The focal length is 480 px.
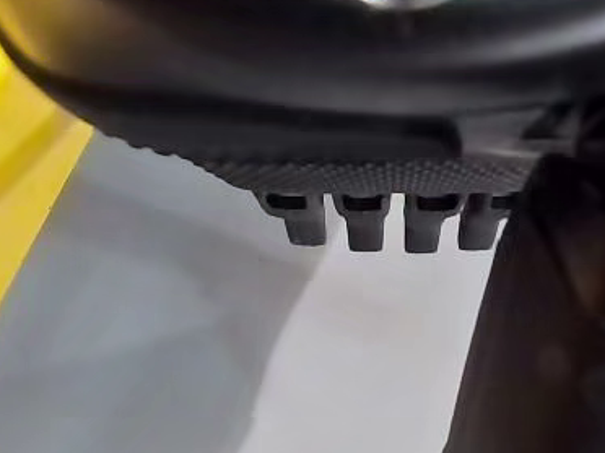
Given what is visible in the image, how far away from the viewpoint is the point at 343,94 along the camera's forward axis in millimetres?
59

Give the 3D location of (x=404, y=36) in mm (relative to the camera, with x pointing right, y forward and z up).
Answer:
(11, 53, 19)

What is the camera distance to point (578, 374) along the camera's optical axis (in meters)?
0.045

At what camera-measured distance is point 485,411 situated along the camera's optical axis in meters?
0.057

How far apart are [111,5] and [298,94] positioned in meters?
0.020

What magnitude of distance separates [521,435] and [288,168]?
0.052 m

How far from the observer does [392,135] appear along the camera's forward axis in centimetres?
6.4

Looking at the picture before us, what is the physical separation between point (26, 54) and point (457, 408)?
0.234ft

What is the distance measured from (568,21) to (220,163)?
0.051m

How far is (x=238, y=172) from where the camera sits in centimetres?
8.4

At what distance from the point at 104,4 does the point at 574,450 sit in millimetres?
68

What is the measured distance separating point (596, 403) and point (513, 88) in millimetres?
34

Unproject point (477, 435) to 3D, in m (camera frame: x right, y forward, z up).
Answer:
(0.023, 0.058, -0.027)

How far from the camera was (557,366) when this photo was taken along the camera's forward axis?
4.7 cm

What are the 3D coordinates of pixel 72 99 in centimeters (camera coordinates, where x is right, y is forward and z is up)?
(-2.8, 7.1, 1.5)

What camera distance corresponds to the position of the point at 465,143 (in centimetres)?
6.2

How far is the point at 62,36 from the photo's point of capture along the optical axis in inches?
2.54

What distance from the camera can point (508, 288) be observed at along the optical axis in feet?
0.193
